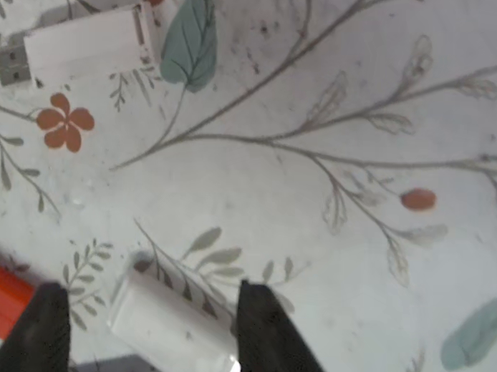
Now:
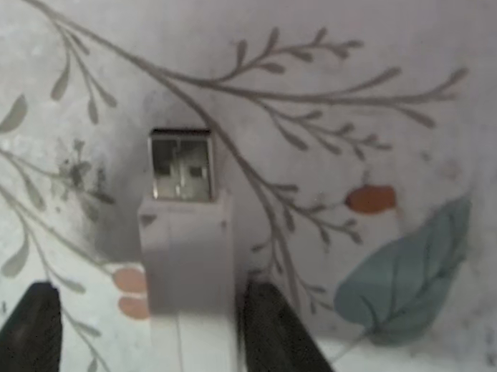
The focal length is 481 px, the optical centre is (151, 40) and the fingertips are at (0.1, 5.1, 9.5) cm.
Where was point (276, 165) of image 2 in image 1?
out of view
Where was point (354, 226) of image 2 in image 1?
[154, 15]
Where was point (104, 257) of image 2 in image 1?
[28, 109]
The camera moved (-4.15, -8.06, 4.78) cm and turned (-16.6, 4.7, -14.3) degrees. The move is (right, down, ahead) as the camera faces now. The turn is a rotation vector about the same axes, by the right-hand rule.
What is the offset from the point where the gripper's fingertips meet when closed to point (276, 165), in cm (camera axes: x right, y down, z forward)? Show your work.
In image 1: out of view, so can't triangulate
Estimated depth ≈ 9.0 cm
Right of the camera = (x - centre x) * depth / focal length = (276 - 151) * 9.0 / 481 = 2.3 cm
Down from the camera = (y - centre y) * depth / focal length = (165 - 40) * 9.0 / 481 = 2.3 cm
From the fingertips = (right, down, depth) - fingertips = (2.3, 2.3, 9.0) - (0.1, 5.1, 9.5) = (2.2, -2.8, -0.5) cm
Between the fingers? no
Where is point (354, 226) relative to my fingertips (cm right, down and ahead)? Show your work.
In image 1: (154, 15)
Lens distortion: small
Corrected for the turn = (154, 15) rotated by (16.6, -4.7, 14.3) degrees = (138, -133)
Disparity in y = -133 - 226 = -359 px
Pixels from centre = -133 - 40 = -173 px
Depth = (focal length * move down - pixels from centre * move ahead) / disparity = (481 * (-8.06) - (-173) * 4.78) / (-359) = (-3876.86 - (-826.94)) / (-359) = -3049.92 / (-359) = 8.5 cm
Right of the camera ≈ 3.6 cm
Down from the camera ≈ 3.1 cm
From the fingertips = (right, down, depth) - fingertips = (3.6, 3.1, 8.5) - (0.1, 5.1, 9.5) = (3.5, -2.0, -1.0) cm
Between the fingers? no
